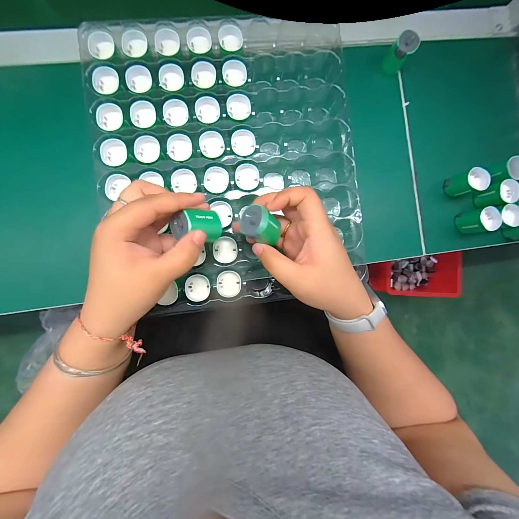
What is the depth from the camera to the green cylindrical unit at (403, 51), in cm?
31.2
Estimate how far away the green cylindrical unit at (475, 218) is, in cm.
32.0
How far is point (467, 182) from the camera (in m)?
0.30
